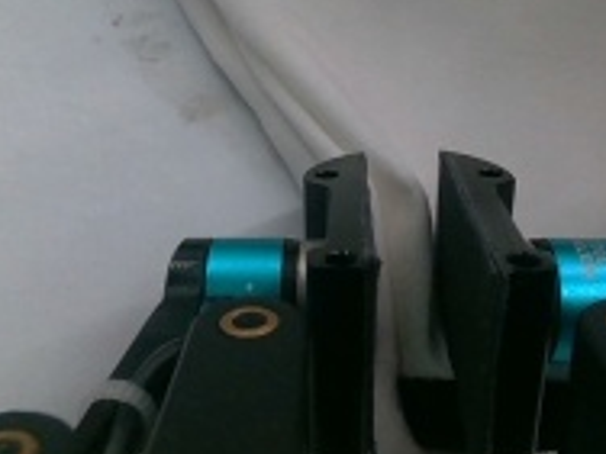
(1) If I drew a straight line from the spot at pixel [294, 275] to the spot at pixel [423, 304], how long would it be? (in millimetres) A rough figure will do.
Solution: Around 24 mm.
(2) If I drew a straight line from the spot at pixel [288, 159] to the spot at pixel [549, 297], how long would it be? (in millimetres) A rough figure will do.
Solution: Around 48 mm.
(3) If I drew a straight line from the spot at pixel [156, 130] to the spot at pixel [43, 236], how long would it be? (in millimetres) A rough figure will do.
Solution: Around 27 mm.
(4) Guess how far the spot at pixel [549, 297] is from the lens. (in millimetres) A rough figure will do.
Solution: 74 mm.
